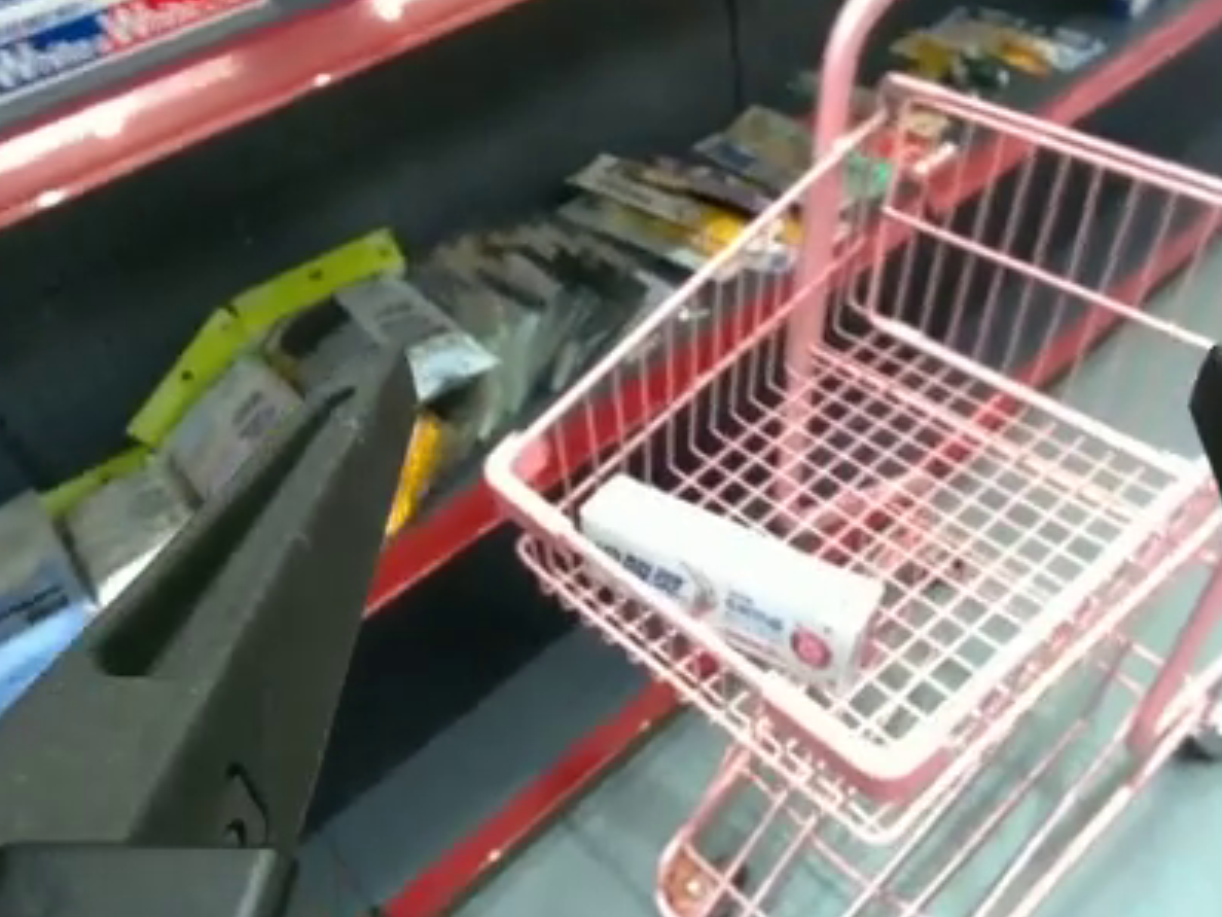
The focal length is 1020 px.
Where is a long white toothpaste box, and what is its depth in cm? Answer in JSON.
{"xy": [782, 603], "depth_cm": 59.4}
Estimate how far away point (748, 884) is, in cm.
112.5
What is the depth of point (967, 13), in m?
1.411
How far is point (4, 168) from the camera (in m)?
0.542
